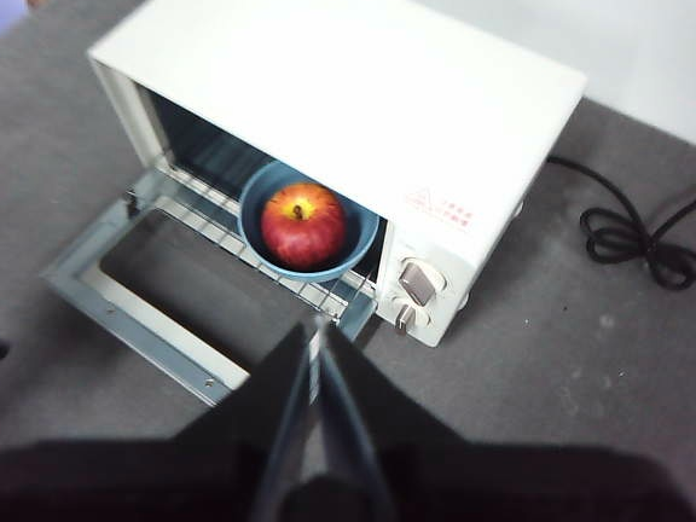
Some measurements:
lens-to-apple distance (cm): 45
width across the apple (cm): 7
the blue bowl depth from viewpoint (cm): 47
